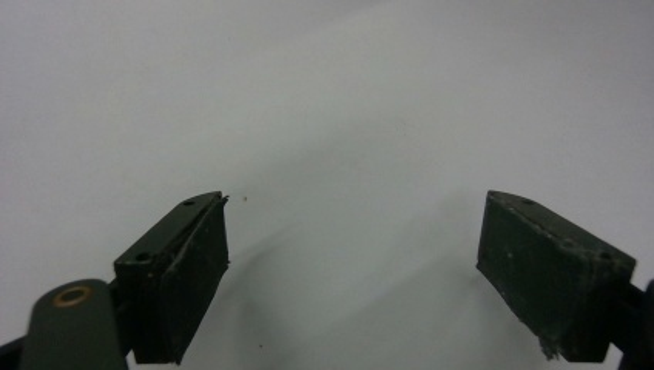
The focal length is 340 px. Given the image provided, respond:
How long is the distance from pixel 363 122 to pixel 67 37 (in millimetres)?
171

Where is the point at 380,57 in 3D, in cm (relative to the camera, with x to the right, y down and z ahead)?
(2.6, -6.3, 16.5)

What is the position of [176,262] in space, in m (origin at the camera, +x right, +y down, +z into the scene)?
(-0.030, 0.016, 0.067)

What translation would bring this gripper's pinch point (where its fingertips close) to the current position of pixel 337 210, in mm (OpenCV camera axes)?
(-6, 2, 11)

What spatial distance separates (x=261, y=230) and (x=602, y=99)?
157 mm

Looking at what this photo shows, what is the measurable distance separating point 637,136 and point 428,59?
92 millimetres

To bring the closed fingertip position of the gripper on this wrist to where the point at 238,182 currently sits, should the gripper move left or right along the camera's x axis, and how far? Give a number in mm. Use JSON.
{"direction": "left", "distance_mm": 45}

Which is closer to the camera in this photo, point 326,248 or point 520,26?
point 326,248

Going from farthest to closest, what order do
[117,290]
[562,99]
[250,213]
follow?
[562,99]
[250,213]
[117,290]

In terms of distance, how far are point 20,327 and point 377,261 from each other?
10.6cm

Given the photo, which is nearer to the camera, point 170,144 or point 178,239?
point 178,239

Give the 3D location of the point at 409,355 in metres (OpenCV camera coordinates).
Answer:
(0.025, 0.051, 0.100)

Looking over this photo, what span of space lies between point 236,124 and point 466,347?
0.12m

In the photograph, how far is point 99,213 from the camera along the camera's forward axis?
0.415 ft

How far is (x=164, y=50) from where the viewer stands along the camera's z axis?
0.571 ft

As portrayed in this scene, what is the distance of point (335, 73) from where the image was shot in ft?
0.53

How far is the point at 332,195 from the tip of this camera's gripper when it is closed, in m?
0.02

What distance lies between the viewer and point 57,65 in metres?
0.17

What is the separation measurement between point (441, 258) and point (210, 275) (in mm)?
75

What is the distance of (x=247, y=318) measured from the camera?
0.11 m

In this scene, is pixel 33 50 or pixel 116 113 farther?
pixel 33 50

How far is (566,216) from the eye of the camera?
0.393ft

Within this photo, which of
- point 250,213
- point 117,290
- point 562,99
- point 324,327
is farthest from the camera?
point 562,99

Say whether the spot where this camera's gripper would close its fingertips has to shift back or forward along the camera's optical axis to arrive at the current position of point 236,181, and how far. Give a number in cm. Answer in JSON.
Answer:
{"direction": "forward", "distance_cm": 1.8}

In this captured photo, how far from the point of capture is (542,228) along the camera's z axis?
0.07 metres

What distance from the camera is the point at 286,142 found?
141 millimetres

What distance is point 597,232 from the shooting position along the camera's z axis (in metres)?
0.12
